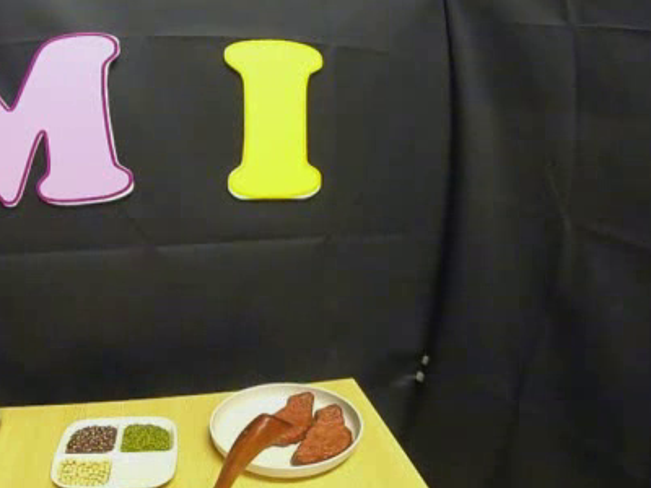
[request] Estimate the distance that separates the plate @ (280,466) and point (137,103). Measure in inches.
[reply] They're about 24.1 inches apart.
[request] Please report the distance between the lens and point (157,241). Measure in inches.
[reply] It's roughly 31.0 inches from the lens.
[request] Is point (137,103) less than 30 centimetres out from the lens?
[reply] No.
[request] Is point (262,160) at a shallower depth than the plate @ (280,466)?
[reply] No.
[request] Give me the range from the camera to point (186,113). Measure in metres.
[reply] The depth is 0.768 metres.
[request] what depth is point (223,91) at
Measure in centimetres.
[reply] Around 78.5 centimetres.
